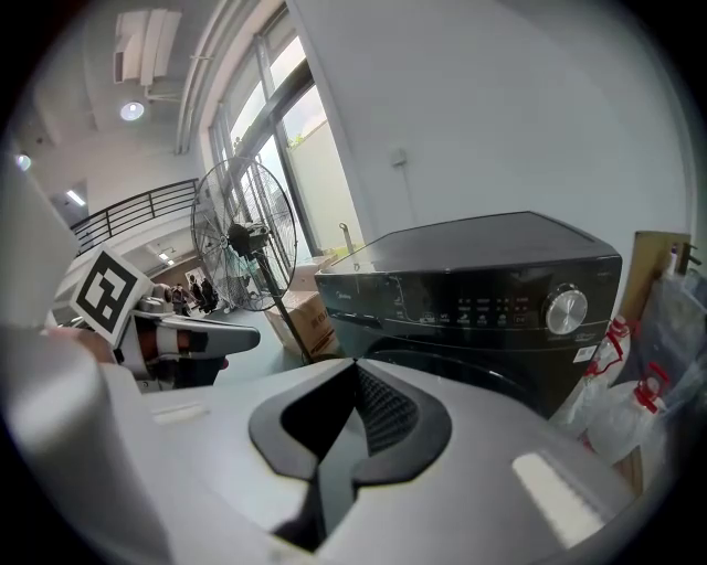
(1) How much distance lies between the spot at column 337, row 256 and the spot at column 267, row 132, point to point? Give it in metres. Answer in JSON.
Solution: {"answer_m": 1.97}
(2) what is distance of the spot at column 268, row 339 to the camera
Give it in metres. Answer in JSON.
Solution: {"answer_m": 1.81}
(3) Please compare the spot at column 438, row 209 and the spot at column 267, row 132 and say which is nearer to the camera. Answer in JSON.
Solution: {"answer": "spot at column 438, row 209"}
